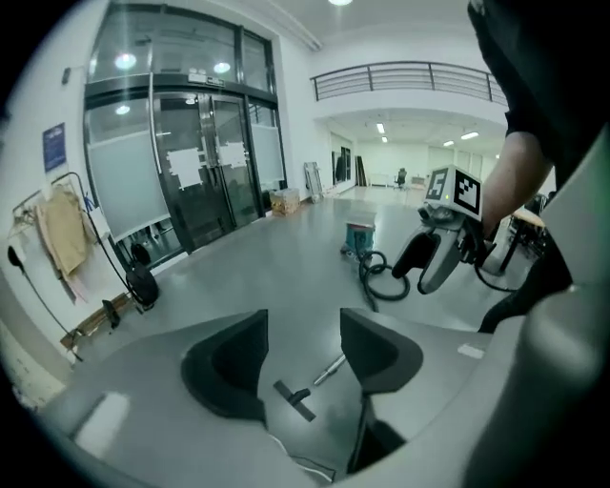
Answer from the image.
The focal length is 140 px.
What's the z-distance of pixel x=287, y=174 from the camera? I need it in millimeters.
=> 3146 mm.
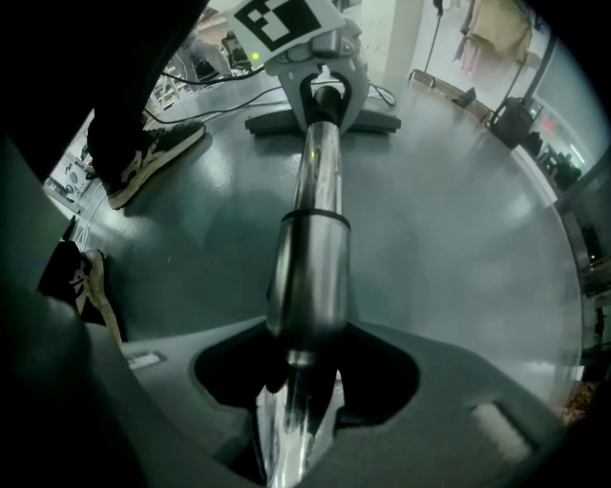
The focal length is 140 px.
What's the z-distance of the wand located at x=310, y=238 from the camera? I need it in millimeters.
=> 82 mm.
